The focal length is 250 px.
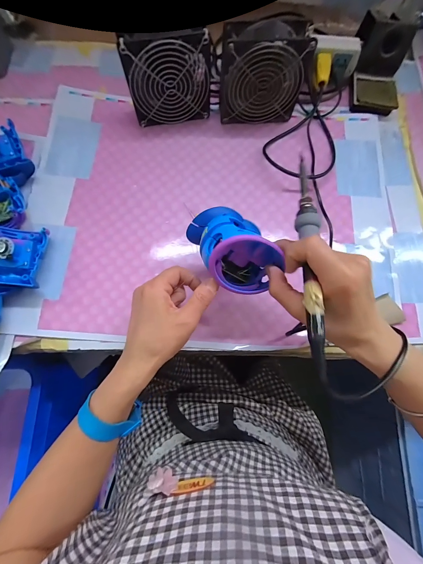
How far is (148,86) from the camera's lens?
0.356m

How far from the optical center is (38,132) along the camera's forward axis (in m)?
0.403

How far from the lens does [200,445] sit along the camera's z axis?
33.6 cm

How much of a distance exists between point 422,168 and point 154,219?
44.4cm

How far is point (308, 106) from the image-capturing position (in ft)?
1.393

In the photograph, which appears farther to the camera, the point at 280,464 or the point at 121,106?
the point at 121,106

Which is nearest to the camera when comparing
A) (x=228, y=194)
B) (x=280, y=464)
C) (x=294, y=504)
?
(x=294, y=504)

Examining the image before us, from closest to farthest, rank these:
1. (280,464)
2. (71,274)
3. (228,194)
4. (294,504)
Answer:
(294,504) → (280,464) → (71,274) → (228,194)

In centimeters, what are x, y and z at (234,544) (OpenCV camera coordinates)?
(1.5, 17.2, 16.3)

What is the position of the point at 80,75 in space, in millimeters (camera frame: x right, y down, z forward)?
(-234, -368, 444)

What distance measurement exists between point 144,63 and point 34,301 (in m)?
0.349

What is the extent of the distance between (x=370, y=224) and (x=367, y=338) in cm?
23.6

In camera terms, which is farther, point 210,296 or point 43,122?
point 43,122

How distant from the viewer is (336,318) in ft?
0.685

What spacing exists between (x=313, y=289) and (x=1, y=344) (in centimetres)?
38.1

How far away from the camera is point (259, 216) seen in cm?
37.8

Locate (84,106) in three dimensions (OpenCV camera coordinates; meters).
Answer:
(-0.214, -0.294, 0.417)

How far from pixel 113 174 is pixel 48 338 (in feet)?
0.852

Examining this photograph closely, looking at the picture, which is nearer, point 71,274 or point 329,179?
point 71,274

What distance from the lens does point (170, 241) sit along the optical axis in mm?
363

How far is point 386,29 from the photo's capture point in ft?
1.263

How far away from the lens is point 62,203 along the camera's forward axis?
37.5 cm

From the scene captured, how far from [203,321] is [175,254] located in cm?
10.4
